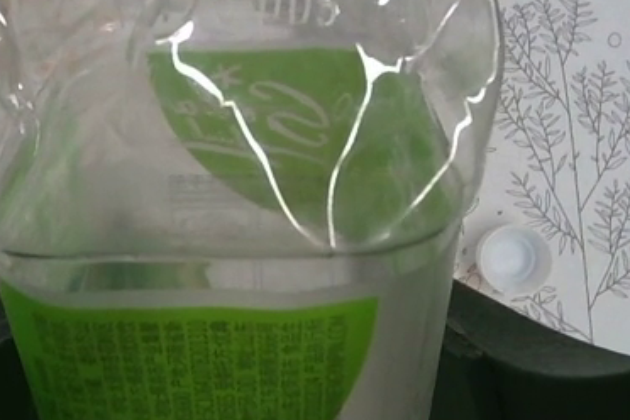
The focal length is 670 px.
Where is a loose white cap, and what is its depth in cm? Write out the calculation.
Position in the image: (510, 258)
Opposite edges: (486, 232), (539, 285)
Apparent size = sqrt((539 - 486)**2 + (285 - 232)**2) = 75 px
True size ~ 3.3 cm
Distance = focal length * true size / apparent size = 670 * 3.3 / 75 = 29.5 cm
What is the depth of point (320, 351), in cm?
6.4
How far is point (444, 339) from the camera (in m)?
0.080
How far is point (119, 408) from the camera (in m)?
0.069
